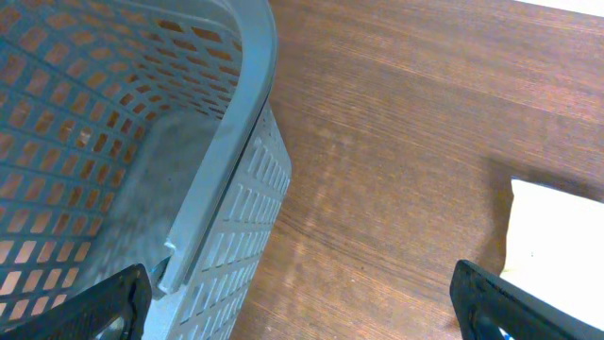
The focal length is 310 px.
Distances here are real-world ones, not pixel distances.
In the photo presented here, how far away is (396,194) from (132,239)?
0.367 meters

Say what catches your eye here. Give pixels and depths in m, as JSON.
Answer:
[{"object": "grey basket", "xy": [142, 142], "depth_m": 0.441}]

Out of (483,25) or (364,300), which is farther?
(483,25)

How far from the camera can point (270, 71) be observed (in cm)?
15.5

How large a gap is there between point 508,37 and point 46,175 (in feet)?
1.989

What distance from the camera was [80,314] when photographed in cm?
6.7

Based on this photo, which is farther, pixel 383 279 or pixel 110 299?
pixel 383 279

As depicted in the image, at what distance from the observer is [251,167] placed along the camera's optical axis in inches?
9.13

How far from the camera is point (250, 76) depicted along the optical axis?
0.153m

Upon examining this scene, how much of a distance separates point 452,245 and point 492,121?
6.75 inches

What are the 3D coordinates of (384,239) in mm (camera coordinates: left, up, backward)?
(-105, -88, -394)

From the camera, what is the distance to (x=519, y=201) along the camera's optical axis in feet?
1.201

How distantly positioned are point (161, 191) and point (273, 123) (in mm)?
252

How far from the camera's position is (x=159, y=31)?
0.246 metres

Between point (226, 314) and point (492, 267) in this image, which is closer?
point (226, 314)

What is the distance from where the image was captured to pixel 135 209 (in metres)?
0.431

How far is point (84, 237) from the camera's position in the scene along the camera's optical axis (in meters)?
0.405

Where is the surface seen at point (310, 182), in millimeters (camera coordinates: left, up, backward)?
(-10, -17, -429)
